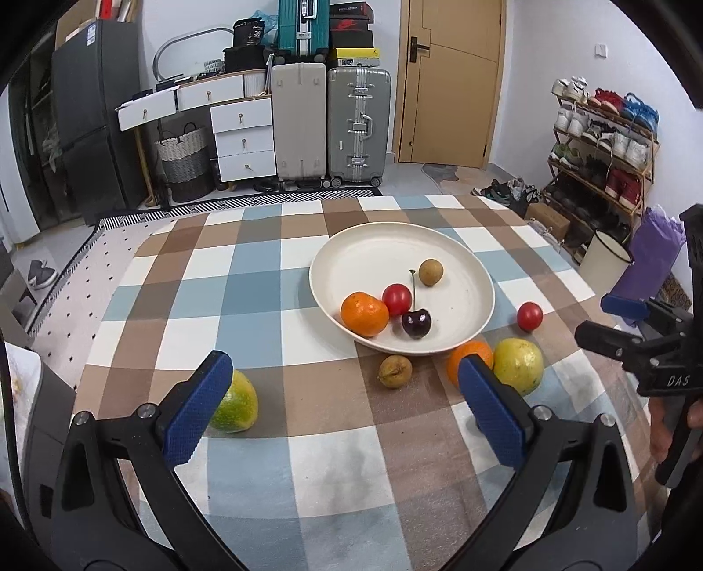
Q1. How far into the scene is the tabletop near (264,308), counting from the camera?
A1. 32.5 cm.

Q2. Please identify which of the spot at pixel (526,396) and the spot at pixel (233,444) is nearest the camera.
A2. The spot at pixel (233,444).

Q3. What's the camera depth reading for the green-yellow fruit near (235,406)?
A3. 18.3 cm.

Q4. Checking: how far is the tabletop near (264,308) from the green-yellow fruit near (235,406)?
A4. 15.6 cm.

Q5. Is the separation between the spot at pixel (141,179) and the camera under 300 cm?
A5. Yes.

Q6. Looking at this photo, what's the depth of the spot at pixel (305,501)?
A6. 16.3 cm.

Q7. If I'm looking through this camera, how far away is the spot at pixel (240,258)?
A7. 39.8 cm.

